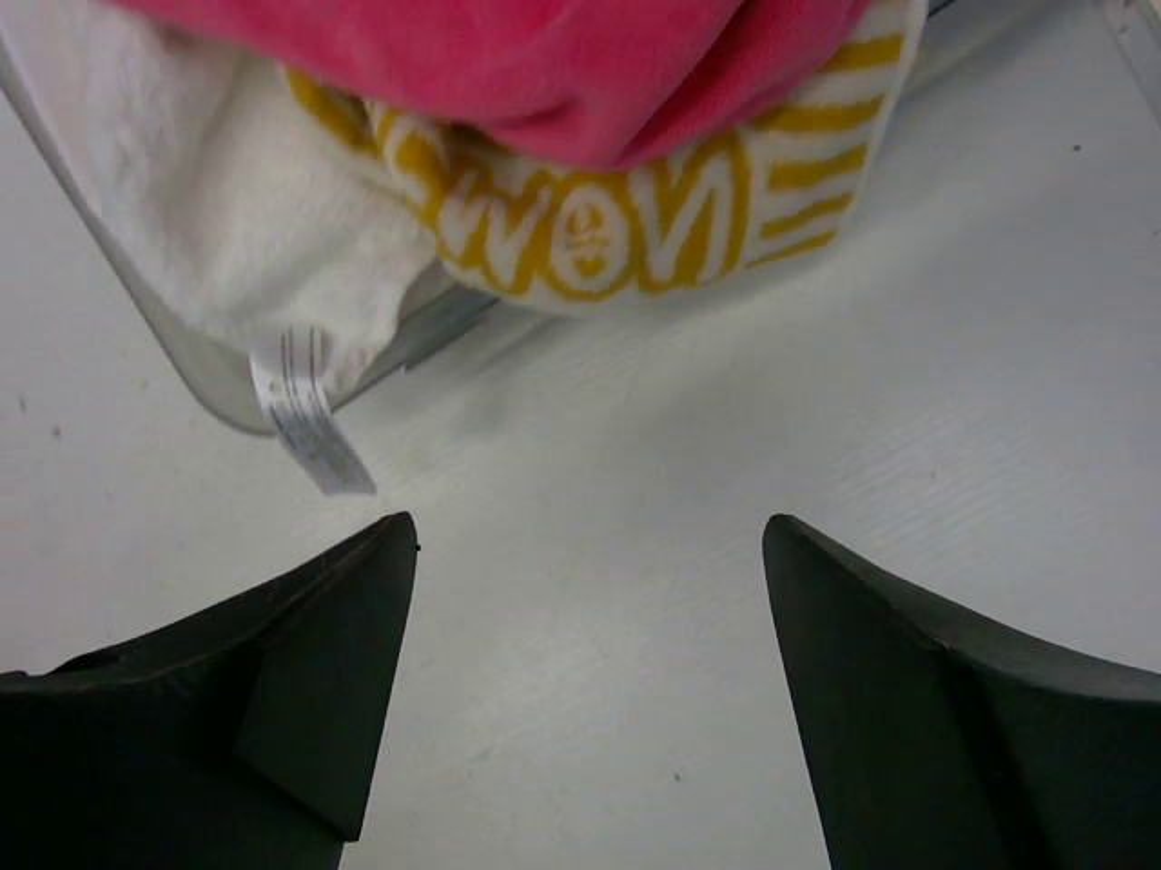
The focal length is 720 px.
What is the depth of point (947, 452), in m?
0.302
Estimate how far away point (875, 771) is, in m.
0.092
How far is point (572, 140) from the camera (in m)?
0.188
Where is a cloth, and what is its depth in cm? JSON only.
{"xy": [251, 231], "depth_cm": 24.1}
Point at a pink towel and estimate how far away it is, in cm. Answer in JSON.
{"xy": [577, 82], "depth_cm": 18.0}
